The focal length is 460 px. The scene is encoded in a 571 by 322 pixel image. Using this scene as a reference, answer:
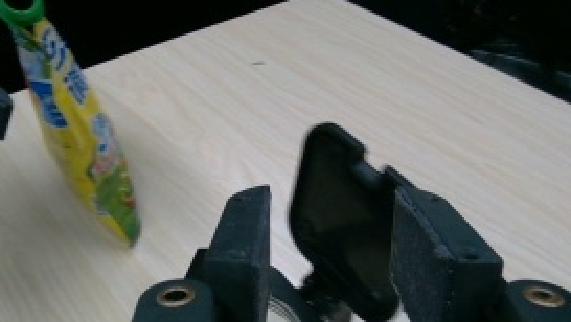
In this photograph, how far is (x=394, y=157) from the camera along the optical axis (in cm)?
42.2

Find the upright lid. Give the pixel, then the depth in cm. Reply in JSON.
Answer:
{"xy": [344, 226], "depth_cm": 19.6}

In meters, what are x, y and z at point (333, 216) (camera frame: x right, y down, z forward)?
(0.021, 0.025, 0.200)

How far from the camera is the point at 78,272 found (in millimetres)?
317

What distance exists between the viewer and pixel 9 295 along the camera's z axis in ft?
0.99

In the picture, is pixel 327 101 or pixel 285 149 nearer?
pixel 285 149

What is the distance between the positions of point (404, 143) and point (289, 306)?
0.883ft

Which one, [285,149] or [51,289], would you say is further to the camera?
[285,149]

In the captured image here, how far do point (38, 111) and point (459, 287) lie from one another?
0.27 m

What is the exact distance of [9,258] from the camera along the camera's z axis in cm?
32.4

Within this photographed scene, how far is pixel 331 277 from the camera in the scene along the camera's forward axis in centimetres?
21.2

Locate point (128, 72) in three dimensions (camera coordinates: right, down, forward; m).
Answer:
(-0.173, -0.098, 0.513)

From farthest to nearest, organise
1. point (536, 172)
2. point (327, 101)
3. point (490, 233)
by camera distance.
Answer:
1. point (327, 101)
2. point (536, 172)
3. point (490, 233)

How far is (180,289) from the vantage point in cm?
7.1

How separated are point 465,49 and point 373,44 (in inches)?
55.46

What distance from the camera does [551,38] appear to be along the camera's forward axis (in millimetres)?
1583

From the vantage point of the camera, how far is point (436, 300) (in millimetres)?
76

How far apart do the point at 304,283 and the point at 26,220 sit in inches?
9.72
